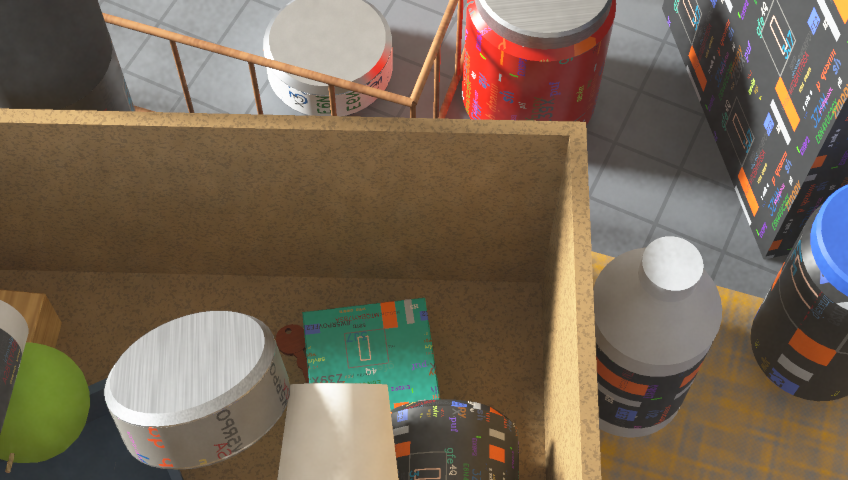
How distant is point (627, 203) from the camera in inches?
32.75

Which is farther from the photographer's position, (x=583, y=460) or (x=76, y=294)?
(x=76, y=294)

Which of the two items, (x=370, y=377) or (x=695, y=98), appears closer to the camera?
(x=370, y=377)

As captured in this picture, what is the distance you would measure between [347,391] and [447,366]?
166mm

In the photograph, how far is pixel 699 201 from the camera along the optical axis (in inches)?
32.79

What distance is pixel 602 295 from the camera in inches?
26.40

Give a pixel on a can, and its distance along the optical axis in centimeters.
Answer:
(198, 390), 59.8 centimeters

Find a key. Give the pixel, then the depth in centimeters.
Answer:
[293, 345], 77.5 centimeters

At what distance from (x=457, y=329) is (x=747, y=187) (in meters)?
0.206

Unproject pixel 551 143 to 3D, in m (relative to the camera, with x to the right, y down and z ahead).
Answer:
(0.065, -0.049, 0.660)

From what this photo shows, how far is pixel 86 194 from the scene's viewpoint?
2.352ft

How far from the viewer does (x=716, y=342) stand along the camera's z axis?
784mm

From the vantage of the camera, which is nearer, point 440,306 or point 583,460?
point 583,460

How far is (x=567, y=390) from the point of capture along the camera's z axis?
636 millimetres

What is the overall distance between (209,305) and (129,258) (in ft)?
0.184

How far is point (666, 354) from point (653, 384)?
0.032 metres

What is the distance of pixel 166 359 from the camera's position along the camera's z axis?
0.624 meters

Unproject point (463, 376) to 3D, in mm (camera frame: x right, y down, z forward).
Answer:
(24, 81, 770)

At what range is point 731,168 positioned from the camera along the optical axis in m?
0.835
